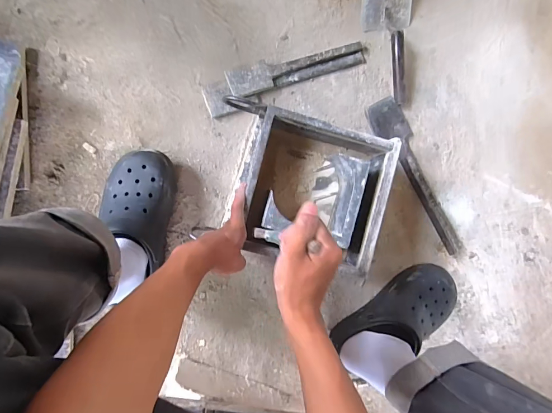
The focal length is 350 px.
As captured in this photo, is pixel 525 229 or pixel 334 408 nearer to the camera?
pixel 334 408

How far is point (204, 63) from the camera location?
0.66 metres

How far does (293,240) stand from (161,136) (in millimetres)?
405

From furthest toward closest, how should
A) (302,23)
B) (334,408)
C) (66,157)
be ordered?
(302,23) > (66,157) > (334,408)

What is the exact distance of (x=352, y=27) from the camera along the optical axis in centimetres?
69.9

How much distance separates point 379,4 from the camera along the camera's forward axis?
0.69 metres

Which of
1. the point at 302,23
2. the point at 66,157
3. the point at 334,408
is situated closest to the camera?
the point at 334,408

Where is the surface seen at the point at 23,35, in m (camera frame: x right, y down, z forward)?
(-0.448, -0.305, 0.612)

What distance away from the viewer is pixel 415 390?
0.50m

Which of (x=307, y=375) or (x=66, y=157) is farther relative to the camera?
(x=66, y=157)

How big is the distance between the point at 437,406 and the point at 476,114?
56.0cm

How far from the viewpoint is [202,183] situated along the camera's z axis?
2.146 ft

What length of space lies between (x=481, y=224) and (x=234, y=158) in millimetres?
530

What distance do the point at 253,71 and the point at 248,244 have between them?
32.9 cm

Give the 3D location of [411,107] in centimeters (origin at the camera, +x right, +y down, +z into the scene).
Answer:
(27.7, -20.3, 71.0)

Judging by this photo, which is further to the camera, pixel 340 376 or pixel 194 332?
pixel 194 332

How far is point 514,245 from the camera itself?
2.410 ft

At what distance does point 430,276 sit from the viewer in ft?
2.11

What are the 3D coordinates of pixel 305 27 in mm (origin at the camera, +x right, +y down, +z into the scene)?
(59, -356, 688)

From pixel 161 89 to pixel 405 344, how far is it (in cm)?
62.9

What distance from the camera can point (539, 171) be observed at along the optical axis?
74.5 cm

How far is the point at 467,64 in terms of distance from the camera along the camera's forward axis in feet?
2.37

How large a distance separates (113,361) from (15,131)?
0.50m
